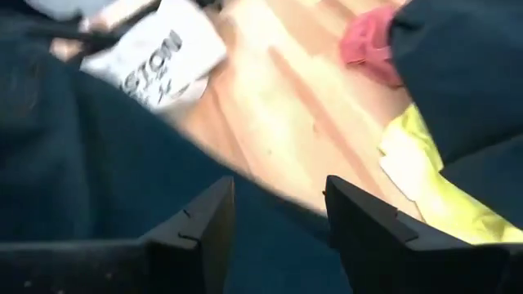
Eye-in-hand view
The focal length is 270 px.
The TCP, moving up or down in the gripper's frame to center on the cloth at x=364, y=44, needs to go 2.3 inches up.
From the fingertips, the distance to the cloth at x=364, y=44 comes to 9.8 inches.
